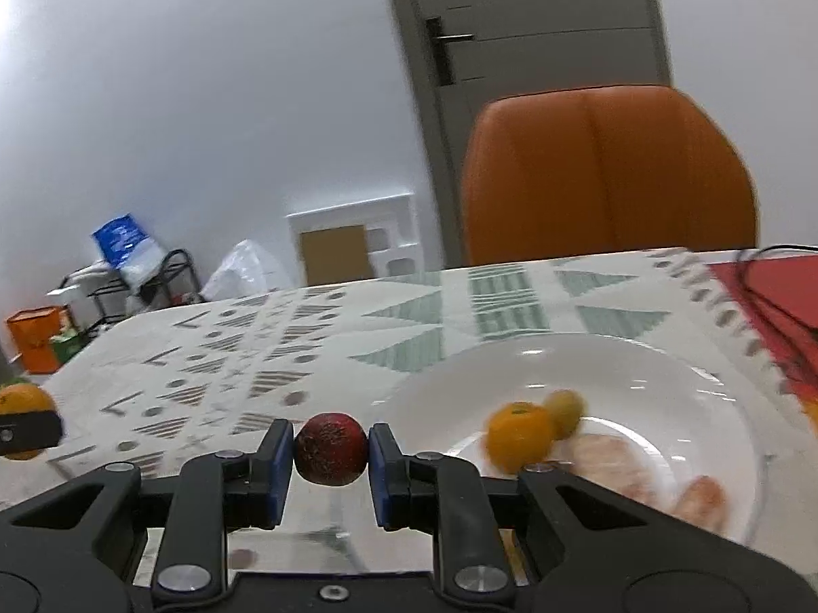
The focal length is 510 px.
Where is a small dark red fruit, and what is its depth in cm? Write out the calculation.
Position in the image: (330, 449)
Endpoints: (329, 486), (332, 413)
Apparent size = √((332 - 329)² + (486 - 413)²) = 73 px
Actual size ≈ 2.0 cm
Depth = focal length × actual size / apparent size = 510 × 2.0 / 73 = 14.0 cm
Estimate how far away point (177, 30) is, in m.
1.60
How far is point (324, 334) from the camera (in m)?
0.45
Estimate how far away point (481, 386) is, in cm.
29.1
